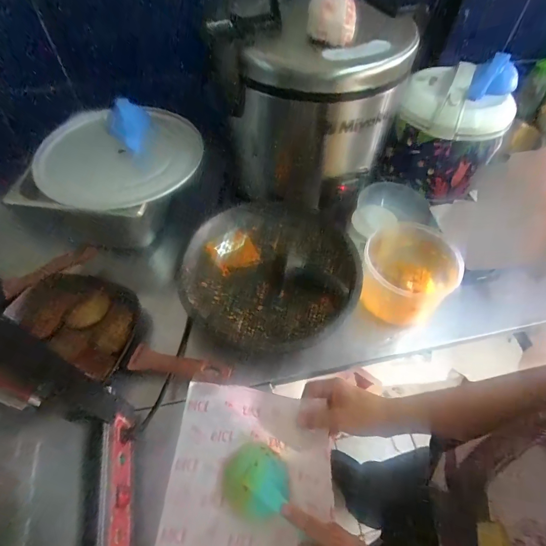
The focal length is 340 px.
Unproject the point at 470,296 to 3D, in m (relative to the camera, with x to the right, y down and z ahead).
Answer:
(0.447, 0.054, 0.759)

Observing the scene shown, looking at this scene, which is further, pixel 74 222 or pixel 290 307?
pixel 74 222

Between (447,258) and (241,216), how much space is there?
1.388ft

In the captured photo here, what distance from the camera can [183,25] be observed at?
590mm

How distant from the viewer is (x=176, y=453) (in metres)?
0.529

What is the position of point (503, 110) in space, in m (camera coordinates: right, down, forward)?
(0.486, -0.344, 0.709)

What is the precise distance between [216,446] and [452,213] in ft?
2.266

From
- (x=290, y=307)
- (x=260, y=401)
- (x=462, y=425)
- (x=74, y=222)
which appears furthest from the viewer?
(x=74, y=222)

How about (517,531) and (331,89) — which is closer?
(517,531)

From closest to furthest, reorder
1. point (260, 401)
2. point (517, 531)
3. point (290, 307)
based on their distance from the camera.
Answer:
point (517, 531)
point (260, 401)
point (290, 307)

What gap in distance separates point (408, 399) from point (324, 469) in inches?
6.22

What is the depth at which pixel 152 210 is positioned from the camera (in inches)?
29.55

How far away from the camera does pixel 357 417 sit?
0.464 meters

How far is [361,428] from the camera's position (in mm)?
461

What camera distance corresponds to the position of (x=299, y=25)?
0.589m

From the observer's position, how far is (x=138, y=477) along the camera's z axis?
1.721 feet

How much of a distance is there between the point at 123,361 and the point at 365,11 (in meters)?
0.790

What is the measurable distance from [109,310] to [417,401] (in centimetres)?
55.5

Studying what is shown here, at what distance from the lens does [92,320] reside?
2.080 ft

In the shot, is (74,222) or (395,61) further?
(74,222)

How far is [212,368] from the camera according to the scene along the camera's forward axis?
0.568 meters

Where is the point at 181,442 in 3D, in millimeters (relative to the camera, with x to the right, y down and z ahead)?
(-147, 272, 536)

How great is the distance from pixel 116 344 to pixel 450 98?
0.811 meters
